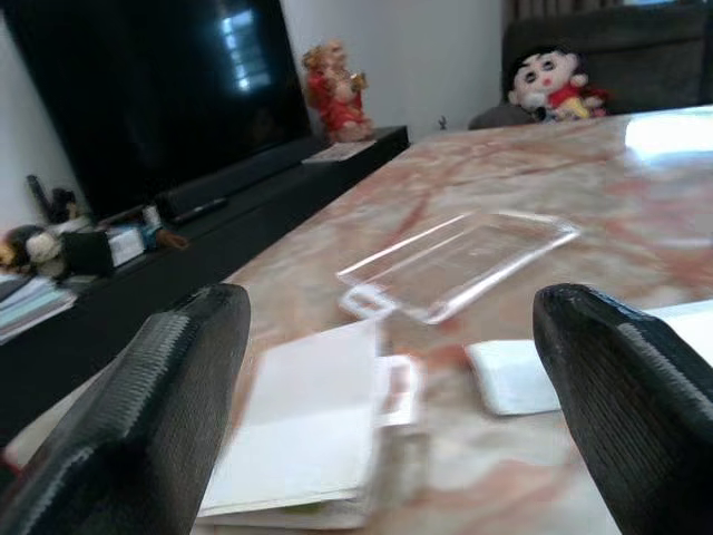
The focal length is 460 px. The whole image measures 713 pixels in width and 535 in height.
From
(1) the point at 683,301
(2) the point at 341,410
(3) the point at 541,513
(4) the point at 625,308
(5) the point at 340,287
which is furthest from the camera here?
(5) the point at 340,287

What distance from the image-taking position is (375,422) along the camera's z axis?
219 mm

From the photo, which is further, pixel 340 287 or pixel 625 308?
pixel 340 287

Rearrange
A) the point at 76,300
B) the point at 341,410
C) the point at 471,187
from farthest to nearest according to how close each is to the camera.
the point at 76,300
the point at 471,187
the point at 341,410

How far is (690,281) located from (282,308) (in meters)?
0.300

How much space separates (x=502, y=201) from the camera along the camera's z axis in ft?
1.684

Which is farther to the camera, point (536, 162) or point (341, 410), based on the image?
point (536, 162)

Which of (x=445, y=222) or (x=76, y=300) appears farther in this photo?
(x=76, y=300)

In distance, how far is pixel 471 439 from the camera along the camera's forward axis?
22.2 centimetres

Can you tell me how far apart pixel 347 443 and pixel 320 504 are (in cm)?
2.8

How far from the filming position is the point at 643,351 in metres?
0.069

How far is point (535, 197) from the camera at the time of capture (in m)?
0.505

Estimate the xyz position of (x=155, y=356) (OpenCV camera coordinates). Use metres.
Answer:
(-0.029, 0.013, 0.065)

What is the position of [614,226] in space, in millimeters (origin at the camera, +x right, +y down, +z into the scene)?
(226, -36, 402)

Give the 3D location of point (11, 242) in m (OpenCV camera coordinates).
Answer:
(-0.855, -0.060, 1.107)

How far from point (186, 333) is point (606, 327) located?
2.70 inches

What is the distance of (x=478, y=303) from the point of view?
327 mm

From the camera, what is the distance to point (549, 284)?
33.2cm

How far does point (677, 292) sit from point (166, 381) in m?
0.334

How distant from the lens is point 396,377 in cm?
25.4

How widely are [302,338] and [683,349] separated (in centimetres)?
25.4

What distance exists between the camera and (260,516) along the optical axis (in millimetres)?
200

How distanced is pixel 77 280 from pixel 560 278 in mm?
1016
